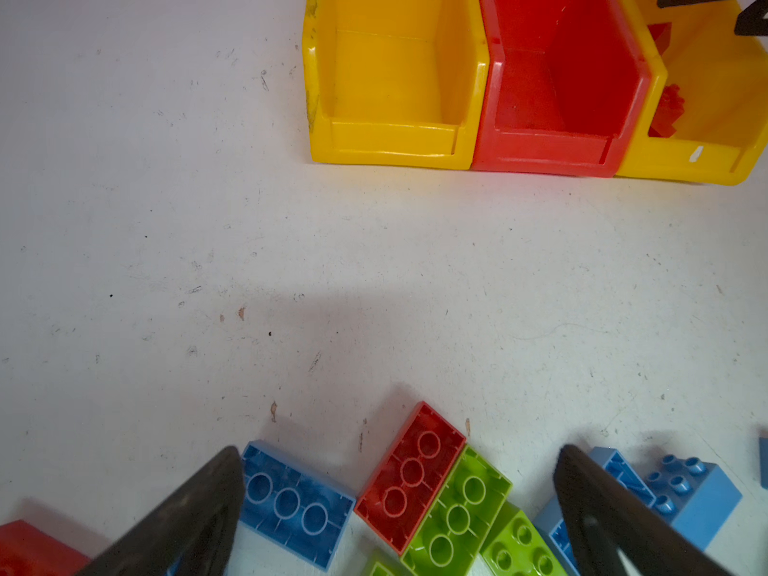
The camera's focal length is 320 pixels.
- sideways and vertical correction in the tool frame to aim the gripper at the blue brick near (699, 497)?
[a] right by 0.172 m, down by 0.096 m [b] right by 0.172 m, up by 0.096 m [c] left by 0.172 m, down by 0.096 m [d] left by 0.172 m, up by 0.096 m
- [a] right by 0.172 m, down by 0.096 m
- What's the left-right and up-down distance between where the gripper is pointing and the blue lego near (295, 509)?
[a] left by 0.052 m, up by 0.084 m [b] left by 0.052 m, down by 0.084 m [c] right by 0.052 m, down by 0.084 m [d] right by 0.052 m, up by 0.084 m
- [b] left by 0.052 m, down by 0.084 m
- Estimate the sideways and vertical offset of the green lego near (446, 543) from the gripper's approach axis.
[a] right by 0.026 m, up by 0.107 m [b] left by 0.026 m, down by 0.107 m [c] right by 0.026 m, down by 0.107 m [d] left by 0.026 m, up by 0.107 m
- [c] right by 0.026 m, down by 0.107 m
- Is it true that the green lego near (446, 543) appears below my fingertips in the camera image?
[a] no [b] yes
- [b] yes
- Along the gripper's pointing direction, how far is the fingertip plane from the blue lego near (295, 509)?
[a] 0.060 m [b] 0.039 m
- [b] 0.039 m
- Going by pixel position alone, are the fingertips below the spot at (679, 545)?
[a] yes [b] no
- [b] no
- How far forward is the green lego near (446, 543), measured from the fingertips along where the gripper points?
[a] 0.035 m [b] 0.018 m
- [a] 0.035 m
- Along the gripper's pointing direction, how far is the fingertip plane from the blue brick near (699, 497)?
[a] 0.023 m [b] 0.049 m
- [b] 0.049 m
